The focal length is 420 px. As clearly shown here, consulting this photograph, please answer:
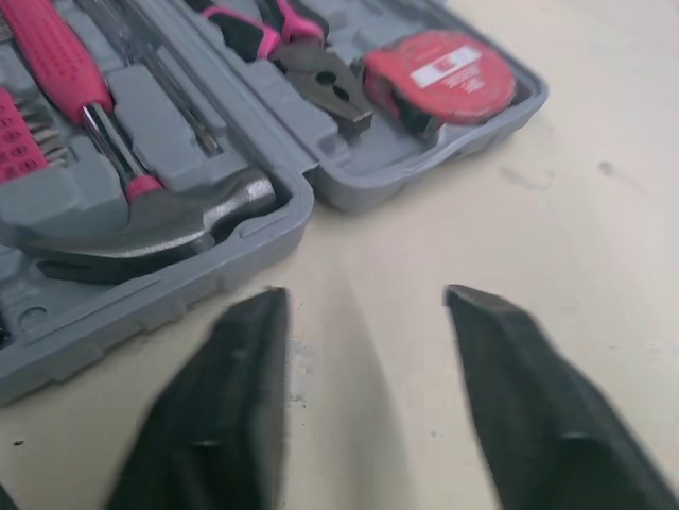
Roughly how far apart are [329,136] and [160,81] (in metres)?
0.08

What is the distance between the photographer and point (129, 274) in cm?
12.2

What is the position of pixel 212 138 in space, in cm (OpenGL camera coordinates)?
(-4.9, 4.5, -16.0)

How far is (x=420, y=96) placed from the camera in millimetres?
173

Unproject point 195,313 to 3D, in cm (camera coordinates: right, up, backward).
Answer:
(-4.6, -1.9, -13.0)

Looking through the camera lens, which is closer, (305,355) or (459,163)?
(305,355)

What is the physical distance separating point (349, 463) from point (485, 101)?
0.15 m

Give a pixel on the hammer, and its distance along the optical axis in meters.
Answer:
(159, 221), 0.127 meters

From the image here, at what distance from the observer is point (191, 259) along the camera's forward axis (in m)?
0.12

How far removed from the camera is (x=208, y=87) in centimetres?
16.4

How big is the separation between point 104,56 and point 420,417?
195 mm

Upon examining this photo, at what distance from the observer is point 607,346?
150 mm

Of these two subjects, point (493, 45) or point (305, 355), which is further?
point (493, 45)

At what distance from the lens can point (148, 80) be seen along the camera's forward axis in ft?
0.54

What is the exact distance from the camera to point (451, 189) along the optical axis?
180mm

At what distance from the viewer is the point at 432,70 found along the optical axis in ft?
0.59

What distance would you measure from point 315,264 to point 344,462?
0.07 m

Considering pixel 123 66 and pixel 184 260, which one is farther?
pixel 123 66
